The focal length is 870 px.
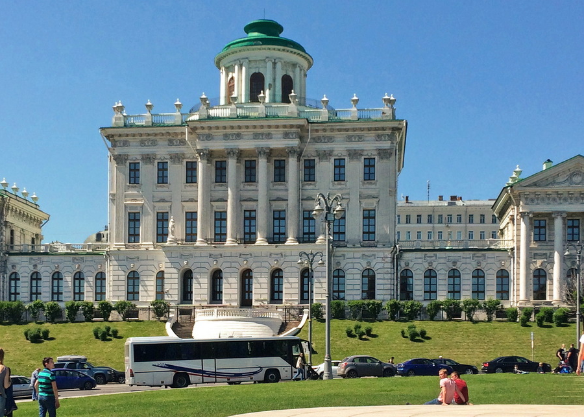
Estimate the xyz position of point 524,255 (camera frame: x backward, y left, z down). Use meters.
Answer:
(-76.70, -20.25, 4.07)

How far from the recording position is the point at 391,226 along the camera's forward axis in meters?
76.8

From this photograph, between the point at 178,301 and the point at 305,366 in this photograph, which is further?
the point at 178,301

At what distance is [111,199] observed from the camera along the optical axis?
79.4m

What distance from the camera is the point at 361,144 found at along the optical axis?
77631 mm

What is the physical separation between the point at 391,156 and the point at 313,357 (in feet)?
75.3

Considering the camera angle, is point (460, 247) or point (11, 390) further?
point (460, 247)

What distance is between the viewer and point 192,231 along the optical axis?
78.4 metres

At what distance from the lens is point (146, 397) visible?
108ft

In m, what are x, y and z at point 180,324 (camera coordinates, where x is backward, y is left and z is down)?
(-71.96, 9.28, 9.62)

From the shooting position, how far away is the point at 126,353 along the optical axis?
152 ft

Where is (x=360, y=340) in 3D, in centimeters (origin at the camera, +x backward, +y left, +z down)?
(-6668, -521, 1004)

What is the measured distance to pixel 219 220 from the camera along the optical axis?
78.4 metres

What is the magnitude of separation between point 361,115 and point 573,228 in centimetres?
2092

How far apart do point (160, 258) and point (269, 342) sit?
3228 cm

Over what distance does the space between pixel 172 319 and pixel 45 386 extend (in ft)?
188

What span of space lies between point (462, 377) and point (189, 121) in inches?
1688

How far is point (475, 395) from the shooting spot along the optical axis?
28.3 m

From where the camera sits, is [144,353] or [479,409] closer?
[479,409]

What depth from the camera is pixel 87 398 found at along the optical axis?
33.7 metres

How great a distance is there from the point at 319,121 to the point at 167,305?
21013 millimetres

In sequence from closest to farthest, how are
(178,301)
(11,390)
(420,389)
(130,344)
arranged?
(11,390) < (420,389) < (130,344) < (178,301)

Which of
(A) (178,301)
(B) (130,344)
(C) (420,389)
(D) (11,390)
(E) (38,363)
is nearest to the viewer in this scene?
(D) (11,390)
